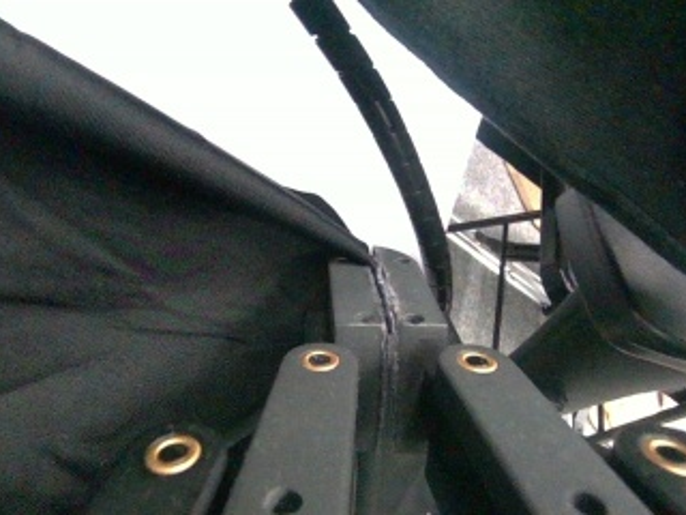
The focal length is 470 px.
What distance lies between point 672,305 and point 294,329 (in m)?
0.15

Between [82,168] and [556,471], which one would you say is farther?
[82,168]

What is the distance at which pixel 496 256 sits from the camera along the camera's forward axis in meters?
1.28

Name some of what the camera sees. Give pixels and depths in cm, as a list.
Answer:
- black fabric [35,301]: 9.6 cm

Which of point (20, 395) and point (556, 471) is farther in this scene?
point (20, 395)

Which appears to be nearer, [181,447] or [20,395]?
[181,447]

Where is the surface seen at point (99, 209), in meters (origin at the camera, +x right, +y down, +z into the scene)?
(-0.059, -0.012, 0.111)

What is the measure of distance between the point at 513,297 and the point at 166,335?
50.94 inches

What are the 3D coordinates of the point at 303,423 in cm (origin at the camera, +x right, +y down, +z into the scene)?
(-0.5, 2.2, 6.0)

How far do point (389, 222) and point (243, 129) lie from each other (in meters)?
0.07

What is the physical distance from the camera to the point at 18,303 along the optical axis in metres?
0.09

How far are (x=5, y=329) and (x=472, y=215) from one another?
1.38m

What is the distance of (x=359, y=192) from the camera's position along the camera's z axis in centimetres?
19.8

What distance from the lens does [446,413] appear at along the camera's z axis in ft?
0.23

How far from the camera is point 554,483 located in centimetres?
5.1

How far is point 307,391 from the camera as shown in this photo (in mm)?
66

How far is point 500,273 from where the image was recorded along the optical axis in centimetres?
119.4

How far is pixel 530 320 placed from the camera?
4.254ft
